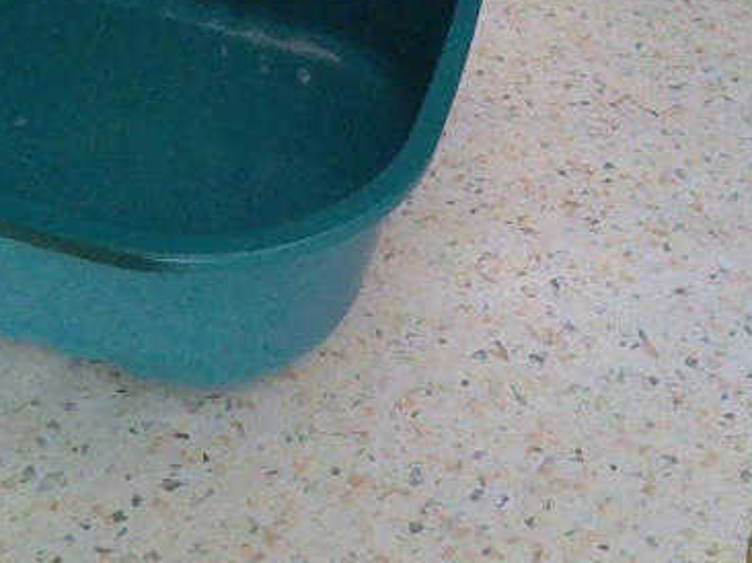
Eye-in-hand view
Prompt: gap between jaw tips and the teal tray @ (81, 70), in cm?
Response: 20.1 centimeters

